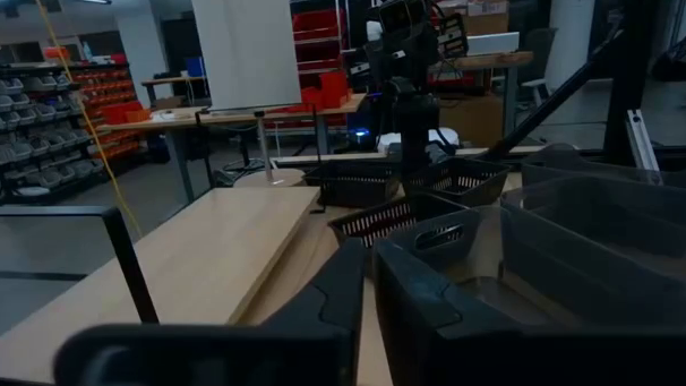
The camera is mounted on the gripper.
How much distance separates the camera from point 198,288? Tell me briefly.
Its depth is about 36.6 centimetres.
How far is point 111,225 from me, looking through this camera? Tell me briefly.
It's 19.9 centimetres away.
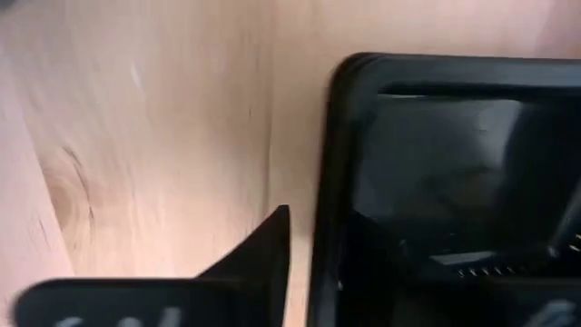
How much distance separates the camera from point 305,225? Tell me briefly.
Its depth is about 14.6 centimetres.
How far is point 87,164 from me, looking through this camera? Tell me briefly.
It's 11.9 centimetres away.
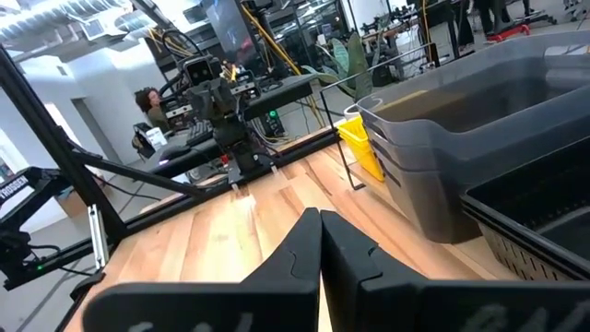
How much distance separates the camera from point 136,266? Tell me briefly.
Its depth is about 56.5 centimetres.
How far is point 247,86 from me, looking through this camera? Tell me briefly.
It's 58.1 centimetres away.
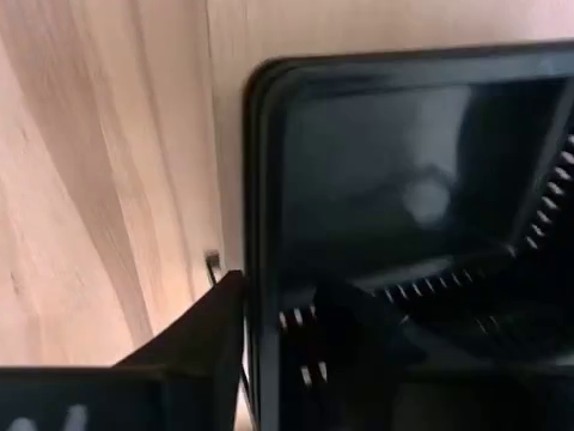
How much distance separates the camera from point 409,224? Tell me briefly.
Its depth is about 20.9 centimetres.
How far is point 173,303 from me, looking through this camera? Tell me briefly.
It's 21.9 centimetres away.
